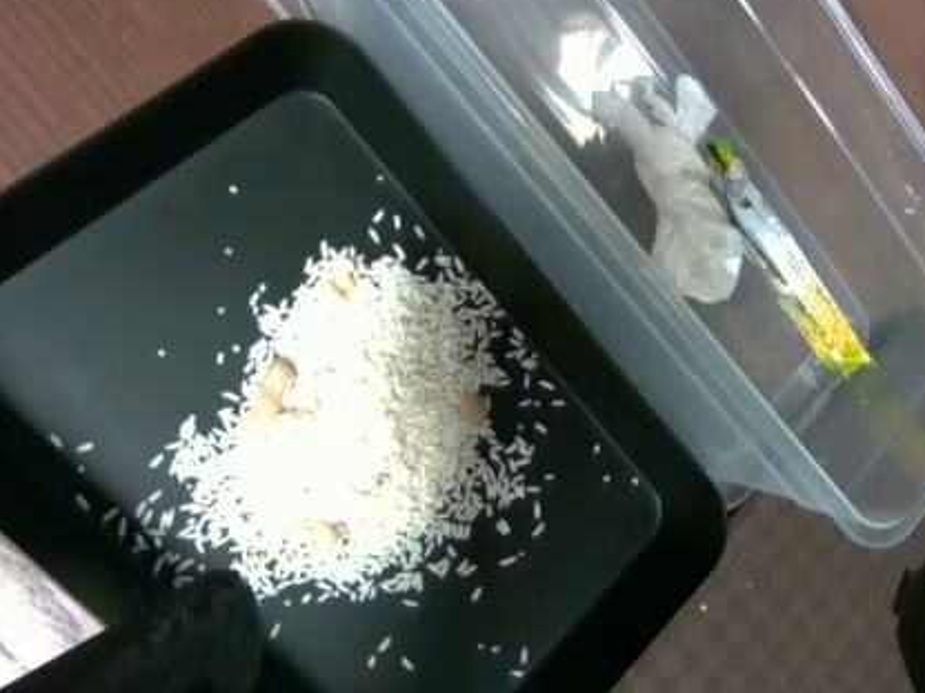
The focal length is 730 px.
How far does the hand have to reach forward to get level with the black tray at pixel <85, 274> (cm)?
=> 17.1
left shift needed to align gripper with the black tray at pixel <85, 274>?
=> Yes.
